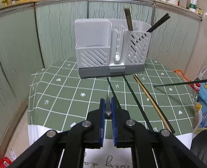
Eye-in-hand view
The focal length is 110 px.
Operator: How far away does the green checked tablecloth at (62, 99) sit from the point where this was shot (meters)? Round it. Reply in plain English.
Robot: Looking through the camera, the green checked tablecloth at (62, 99) is about 0.30 metres away.
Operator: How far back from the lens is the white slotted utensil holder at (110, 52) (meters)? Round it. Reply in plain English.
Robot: The camera's distance to the white slotted utensil holder at (110, 52) comes out to 0.34 metres.
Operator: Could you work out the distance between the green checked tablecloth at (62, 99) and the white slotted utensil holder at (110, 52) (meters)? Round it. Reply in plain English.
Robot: The 3D distance between the green checked tablecloth at (62, 99) and the white slotted utensil holder at (110, 52) comes to 0.20 metres.
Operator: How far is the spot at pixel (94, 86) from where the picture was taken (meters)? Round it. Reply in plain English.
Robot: From where the picture was taken, the spot at pixel (94, 86) is about 0.35 metres away.
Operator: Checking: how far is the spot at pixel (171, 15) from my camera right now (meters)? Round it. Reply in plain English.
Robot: The camera's distance to the spot at pixel (171, 15) comes out to 0.57 metres.
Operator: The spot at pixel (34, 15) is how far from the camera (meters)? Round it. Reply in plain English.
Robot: The camera is separated from the spot at pixel (34, 15) by 0.65 metres.
